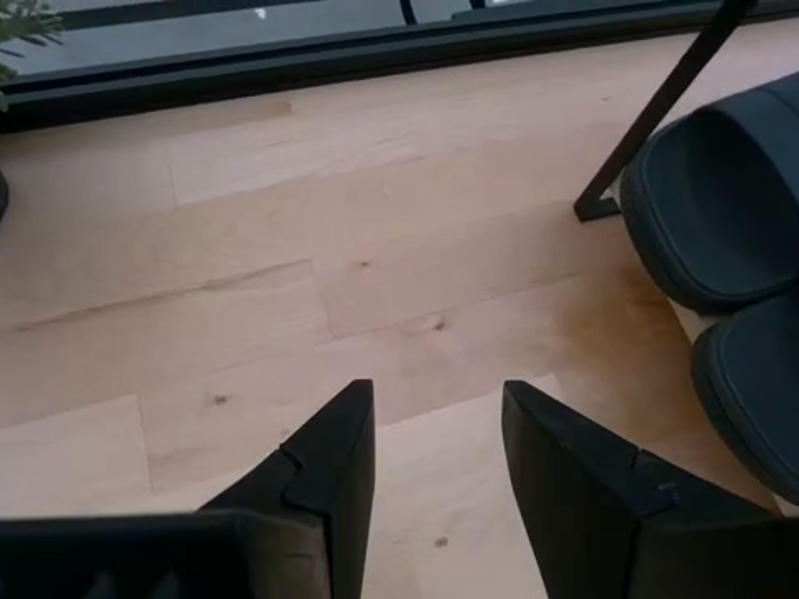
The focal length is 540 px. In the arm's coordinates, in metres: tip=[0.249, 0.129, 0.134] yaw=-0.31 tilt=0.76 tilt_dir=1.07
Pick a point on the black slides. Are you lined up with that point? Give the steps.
Black slides: at (786, 250)
Going straight down, the gripper lands at: (356, 473)
Offset right in the image ≈ 0.173 m
Offset up in the image ≈ 0.085 m
Image right, in the arm's axes = (cos(yaw), sin(yaw)) = (cos(-0.31), sin(-0.31)) = (0.952, -0.305)
Image up, in the arm's axes = (-sin(yaw), cos(yaw)) = (0.305, 0.952)
Move = offset right × image right + offset up × image up = 0.173 × (0.952, -0.305) + 0.085 × (0.305, 0.952) = (0.191, 0.028) m
New position = tip + move = (0.249, 0.129) + (0.191, 0.028) = (0.440, 0.157) m
Distance to move = √(0.191² + 0.028²) = 0.193 m
Lined up (within 0.02 m)? 0.193 ≥ 0.02, so no
